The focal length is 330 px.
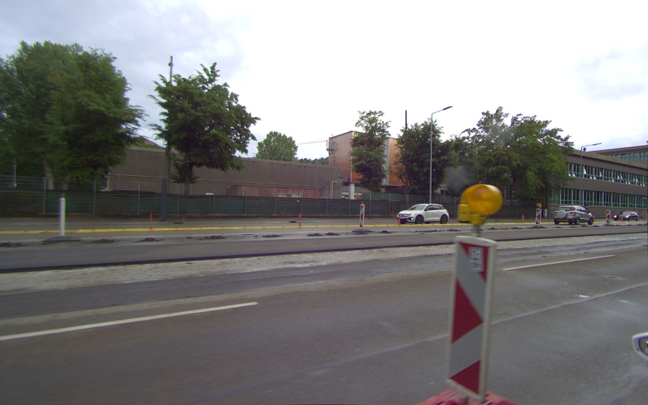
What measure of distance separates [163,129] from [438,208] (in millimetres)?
20709

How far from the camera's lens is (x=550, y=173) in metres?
45.3

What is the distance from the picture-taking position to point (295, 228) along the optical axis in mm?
15681

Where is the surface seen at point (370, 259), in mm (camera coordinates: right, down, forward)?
(1156, 1370, 8714)

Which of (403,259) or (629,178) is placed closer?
(403,259)

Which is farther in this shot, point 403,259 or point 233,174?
point 233,174

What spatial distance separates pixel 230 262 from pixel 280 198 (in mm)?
20516

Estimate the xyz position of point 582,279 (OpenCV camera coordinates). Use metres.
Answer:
(5.38, 1.50, 6.97)

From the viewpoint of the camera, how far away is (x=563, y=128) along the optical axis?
4528 cm

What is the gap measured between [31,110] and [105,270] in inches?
3017

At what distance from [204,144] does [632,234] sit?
27.8 meters

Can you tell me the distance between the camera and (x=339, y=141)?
192ft

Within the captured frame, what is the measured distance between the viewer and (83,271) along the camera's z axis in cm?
674

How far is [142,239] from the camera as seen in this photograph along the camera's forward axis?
33.9ft

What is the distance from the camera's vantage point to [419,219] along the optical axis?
23949mm

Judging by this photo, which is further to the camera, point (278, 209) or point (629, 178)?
point (629, 178)

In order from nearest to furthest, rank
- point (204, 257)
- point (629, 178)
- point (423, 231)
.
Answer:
point (204, 257) < point (423, 231) < point (629, 178)

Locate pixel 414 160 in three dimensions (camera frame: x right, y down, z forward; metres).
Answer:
(9.55, -4.62, 35.88)

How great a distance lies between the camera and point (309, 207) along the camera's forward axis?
29.7 meters

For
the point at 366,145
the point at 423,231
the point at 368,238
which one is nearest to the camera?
the point at 368,238

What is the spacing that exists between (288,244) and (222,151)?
56.5ft

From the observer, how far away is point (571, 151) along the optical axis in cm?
5324

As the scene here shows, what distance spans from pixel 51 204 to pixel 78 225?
7141 millimetres
